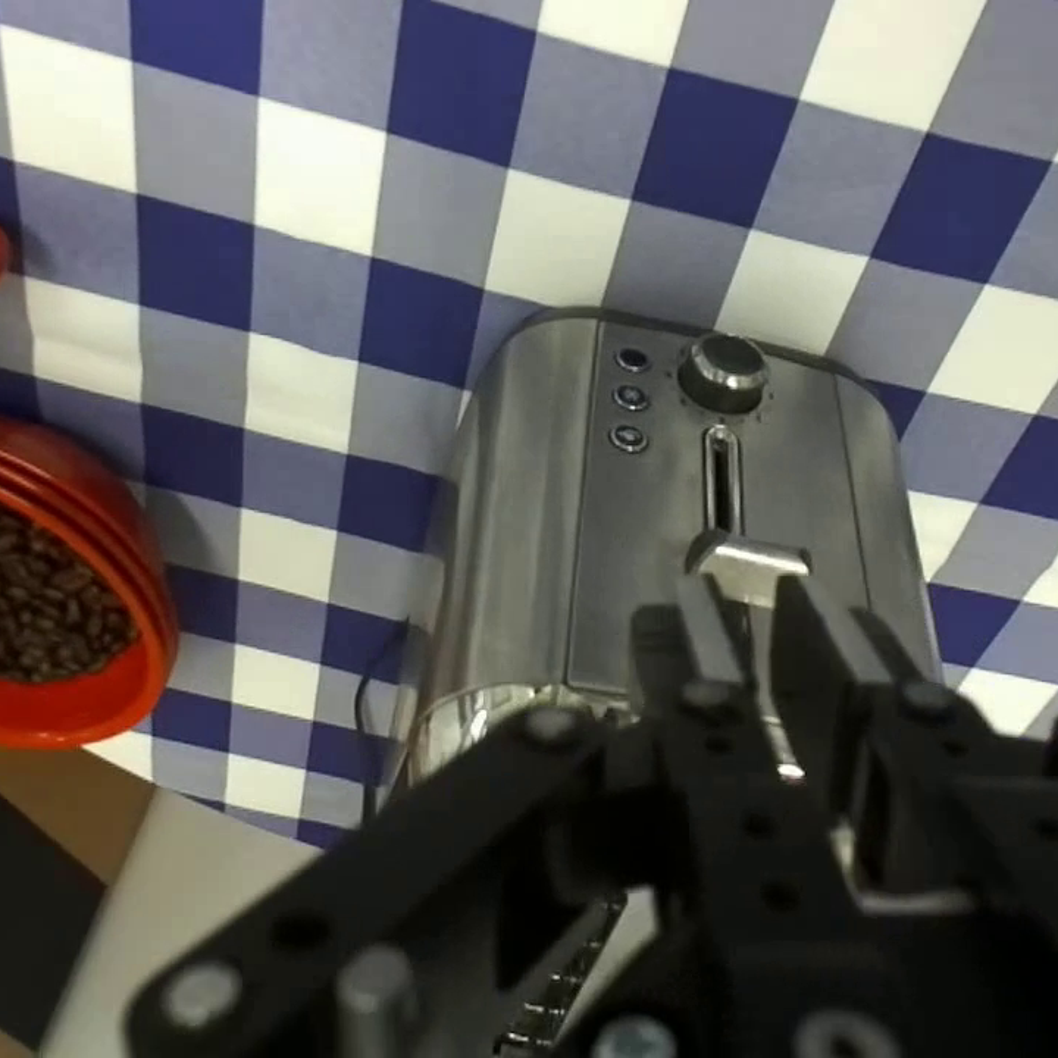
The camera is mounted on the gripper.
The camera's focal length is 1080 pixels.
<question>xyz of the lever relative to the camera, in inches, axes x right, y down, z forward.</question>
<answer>(2.0, 0.3, 10.9)</answer>
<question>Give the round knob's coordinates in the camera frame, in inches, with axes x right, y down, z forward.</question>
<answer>(2.0, -1.9, 13.0)</answer>
